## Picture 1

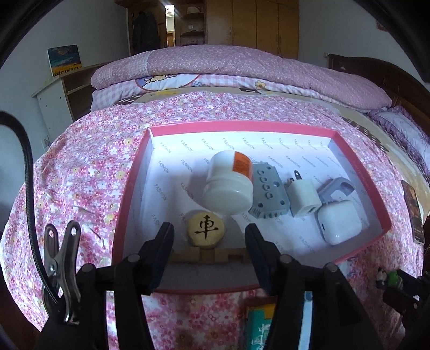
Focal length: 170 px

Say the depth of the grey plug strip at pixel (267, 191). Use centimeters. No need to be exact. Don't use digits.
Fifteen centimetres.
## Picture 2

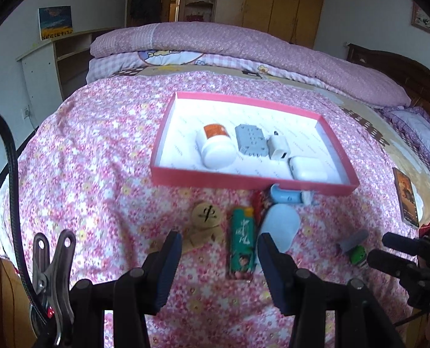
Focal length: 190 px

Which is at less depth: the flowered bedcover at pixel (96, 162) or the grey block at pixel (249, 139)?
The flowered bedcover.
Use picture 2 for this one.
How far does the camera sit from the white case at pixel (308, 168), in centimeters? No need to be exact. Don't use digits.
Twenty-three centimetres.
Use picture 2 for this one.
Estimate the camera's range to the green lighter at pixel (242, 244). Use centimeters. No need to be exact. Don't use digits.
Seventeen centimetres.
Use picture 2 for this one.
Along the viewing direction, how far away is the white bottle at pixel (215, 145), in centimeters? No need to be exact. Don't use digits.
Twenty-one centimetres.
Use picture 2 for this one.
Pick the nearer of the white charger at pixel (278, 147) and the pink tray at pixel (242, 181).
The pink tray.
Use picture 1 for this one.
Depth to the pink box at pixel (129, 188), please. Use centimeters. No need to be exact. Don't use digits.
Thirteen centimetres.
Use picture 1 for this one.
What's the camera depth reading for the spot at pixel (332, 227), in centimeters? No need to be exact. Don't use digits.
Twelve centimetres.
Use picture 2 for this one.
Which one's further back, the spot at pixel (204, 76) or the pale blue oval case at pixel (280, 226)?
The spot at pixel (204, 76).
